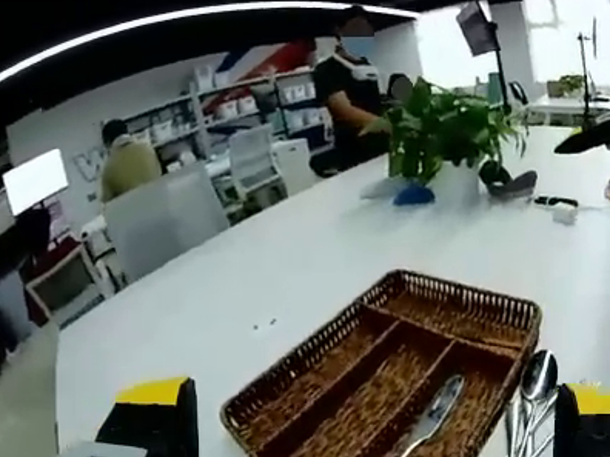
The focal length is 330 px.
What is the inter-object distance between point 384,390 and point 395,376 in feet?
0.082

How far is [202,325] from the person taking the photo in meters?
0.604

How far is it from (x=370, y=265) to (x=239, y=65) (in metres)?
5.223

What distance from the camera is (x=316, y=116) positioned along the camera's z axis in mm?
5184

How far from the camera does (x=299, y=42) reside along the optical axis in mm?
5274

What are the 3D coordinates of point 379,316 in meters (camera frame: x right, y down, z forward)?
(0.100, 0.122, 0.429)

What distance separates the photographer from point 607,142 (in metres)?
0.244

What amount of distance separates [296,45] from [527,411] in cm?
614.2

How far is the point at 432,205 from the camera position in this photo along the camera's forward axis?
0.823m

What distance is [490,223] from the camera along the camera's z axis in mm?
641

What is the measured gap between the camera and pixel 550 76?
3.515m

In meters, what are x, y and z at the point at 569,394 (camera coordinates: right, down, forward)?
(0.081, 0.056, 0.068)

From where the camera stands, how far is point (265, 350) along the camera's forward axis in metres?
0.490

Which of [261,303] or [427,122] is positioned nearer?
[261,303]

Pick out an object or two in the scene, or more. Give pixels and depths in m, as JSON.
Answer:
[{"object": "potted green plant", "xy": [447, 130], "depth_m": 0.656}, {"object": "white table", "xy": [254, 276], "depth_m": 0.741}, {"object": "brown wicker cutlery basket", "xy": [470, 294], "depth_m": 0.406}]

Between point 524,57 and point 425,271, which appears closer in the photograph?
point 425,271

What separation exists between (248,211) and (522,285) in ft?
9.080

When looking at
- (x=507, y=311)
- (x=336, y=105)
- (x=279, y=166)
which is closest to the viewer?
(x=507, y=311)
